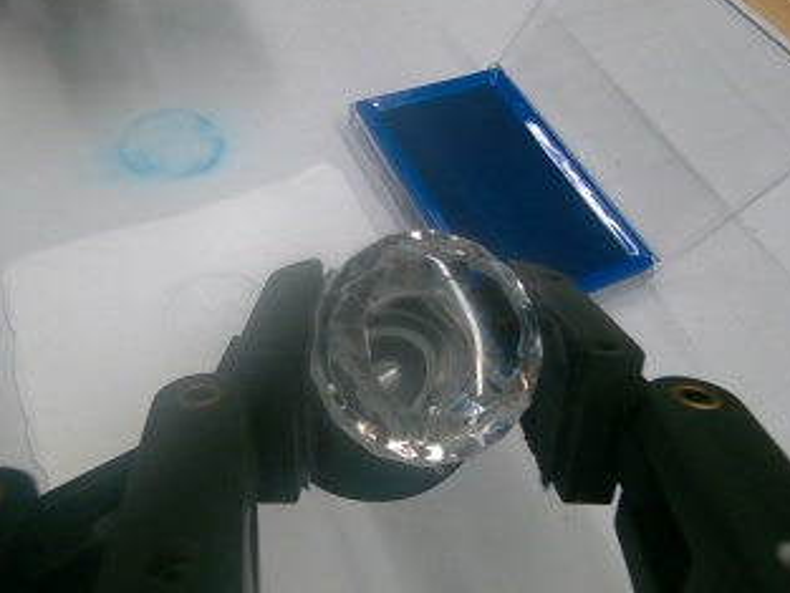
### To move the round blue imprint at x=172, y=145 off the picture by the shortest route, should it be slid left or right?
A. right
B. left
B.

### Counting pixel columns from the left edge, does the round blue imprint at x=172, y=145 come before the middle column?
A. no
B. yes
B.

